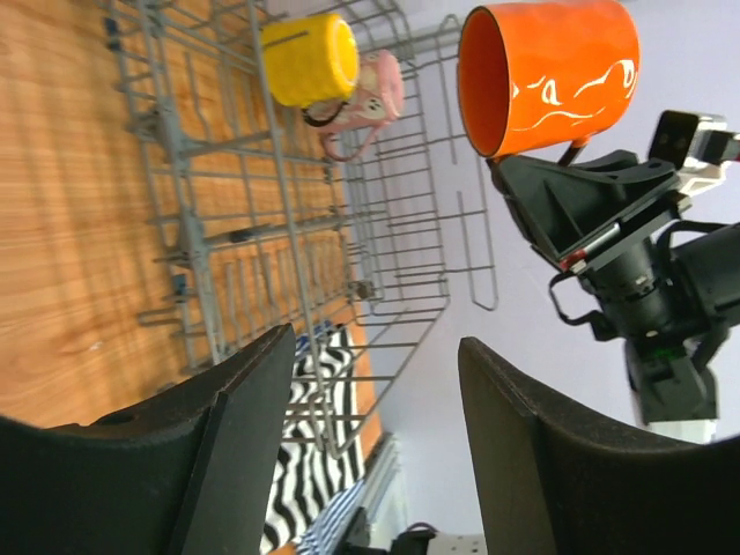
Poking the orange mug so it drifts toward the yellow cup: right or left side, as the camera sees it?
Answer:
right
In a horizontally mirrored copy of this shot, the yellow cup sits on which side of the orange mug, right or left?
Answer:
right
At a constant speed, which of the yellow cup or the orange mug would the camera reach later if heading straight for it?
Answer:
the yellow cup
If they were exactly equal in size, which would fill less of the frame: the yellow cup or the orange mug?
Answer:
the yellow cup
